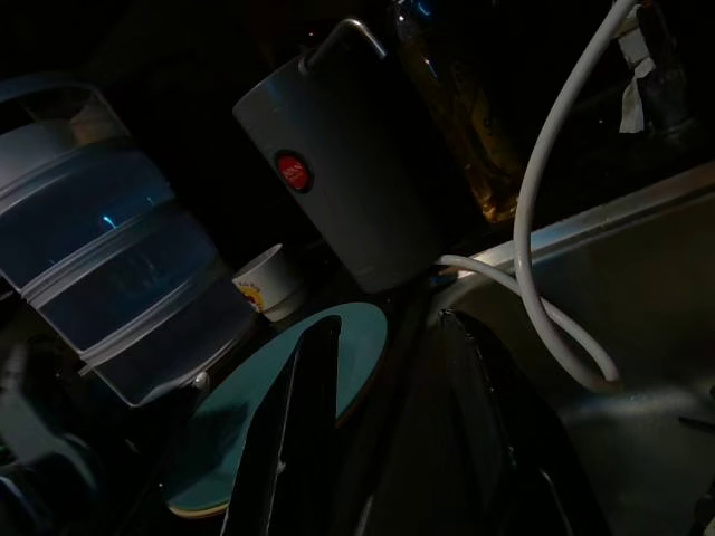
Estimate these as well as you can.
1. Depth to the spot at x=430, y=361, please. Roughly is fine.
41 centimeters
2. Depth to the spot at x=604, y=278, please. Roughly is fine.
41 centimeters
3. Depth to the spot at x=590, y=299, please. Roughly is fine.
42 centimeters
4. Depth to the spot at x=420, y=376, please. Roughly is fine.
39 centimeters
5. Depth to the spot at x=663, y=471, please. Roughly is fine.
39 centimeters
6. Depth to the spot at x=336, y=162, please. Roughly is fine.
44 centimeters
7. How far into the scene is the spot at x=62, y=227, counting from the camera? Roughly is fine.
54 centimeters
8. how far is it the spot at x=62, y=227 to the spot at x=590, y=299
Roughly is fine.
60 centimeters
